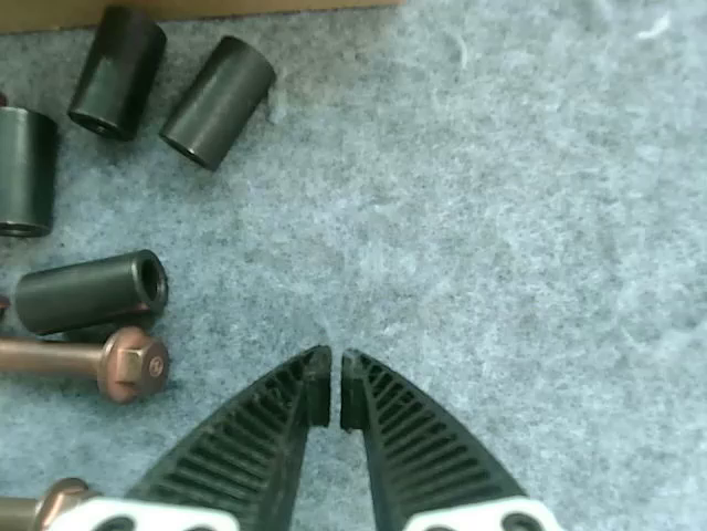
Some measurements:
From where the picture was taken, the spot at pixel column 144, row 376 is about 0.127 metres away.
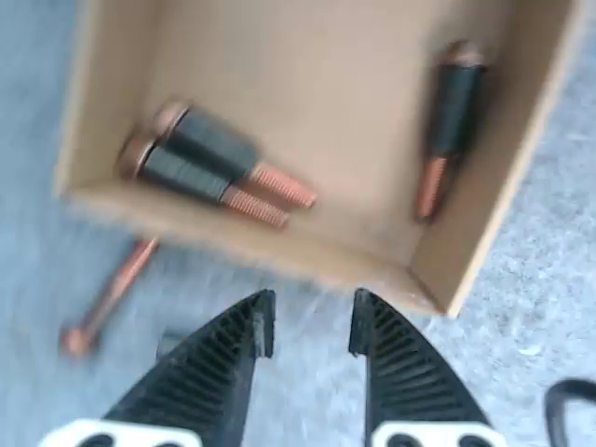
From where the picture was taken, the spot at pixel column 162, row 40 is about 0.180 metres away.
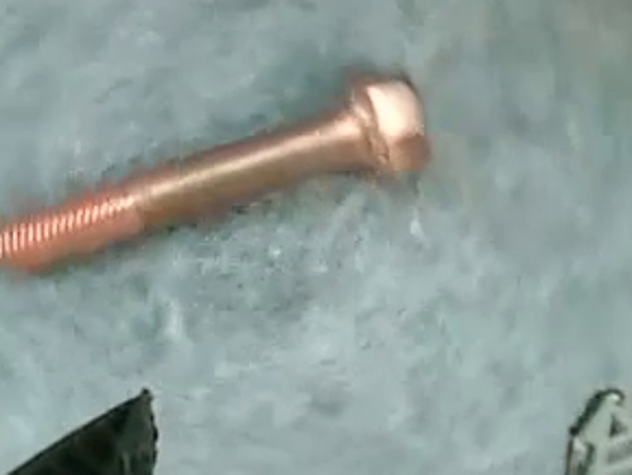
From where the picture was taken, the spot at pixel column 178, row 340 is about 0.178 metres away.
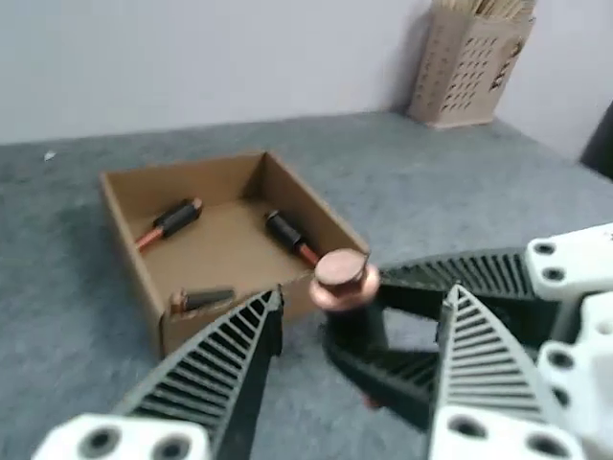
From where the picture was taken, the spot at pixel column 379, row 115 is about 0.743 metres away.
